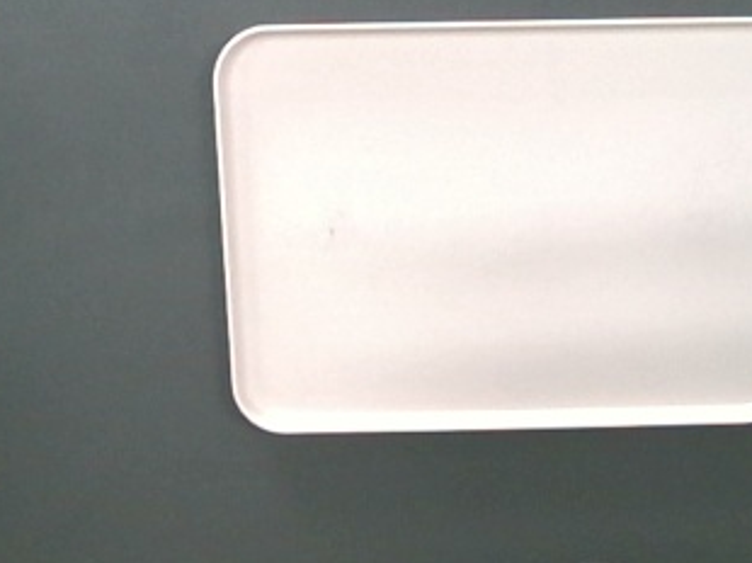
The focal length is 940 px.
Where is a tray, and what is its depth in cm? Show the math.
Pixel: (530, 229)
Edge pixels: (522, 23), (530, 428)
Size in pixels = sqrt((530 - 522)^2 + (428 - 23)^2) = 405 px
Physical size: about 25.5 cm
Distance = focal length * physical size / size in pixels = 940 * 25.5 / 405 = 59.2 cm
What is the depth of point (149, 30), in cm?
55.8
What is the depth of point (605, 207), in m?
0.58
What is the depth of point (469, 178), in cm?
57.5
